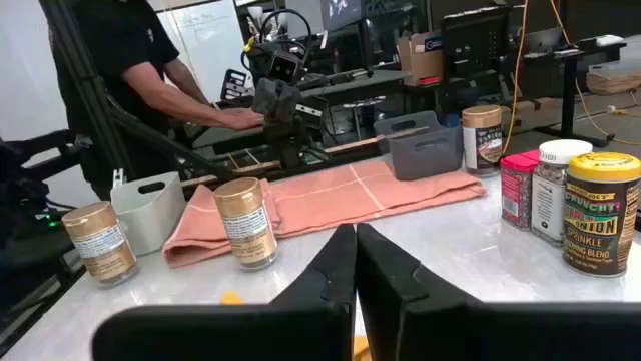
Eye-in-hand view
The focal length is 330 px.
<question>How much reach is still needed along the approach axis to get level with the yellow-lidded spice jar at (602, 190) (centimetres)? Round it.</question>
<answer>16 centimetres</answer>
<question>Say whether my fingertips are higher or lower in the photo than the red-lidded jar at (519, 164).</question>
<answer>lower</answer>
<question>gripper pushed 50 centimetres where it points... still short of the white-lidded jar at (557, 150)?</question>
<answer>no</answer>
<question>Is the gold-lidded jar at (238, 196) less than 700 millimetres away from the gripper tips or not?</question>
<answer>yes</answer>
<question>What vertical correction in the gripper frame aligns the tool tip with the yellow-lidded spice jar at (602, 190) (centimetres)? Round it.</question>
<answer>down: 5 centimetres</answer>
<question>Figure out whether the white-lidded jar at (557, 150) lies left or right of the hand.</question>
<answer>right</answer>
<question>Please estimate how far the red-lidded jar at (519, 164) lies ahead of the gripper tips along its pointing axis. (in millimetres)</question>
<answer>262 millimetres</answer>
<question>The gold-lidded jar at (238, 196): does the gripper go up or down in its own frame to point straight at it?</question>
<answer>down</answer>
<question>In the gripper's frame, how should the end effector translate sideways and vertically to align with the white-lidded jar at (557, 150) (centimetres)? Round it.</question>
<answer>right: 23 centimetres / down: 3 centimetres</answer>
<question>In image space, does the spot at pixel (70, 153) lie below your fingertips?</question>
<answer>no</answer>
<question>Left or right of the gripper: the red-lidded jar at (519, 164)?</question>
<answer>right</answer>
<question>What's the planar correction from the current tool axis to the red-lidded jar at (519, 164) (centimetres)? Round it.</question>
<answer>right: 21 centimetres / down: 6 centimetres</answer>
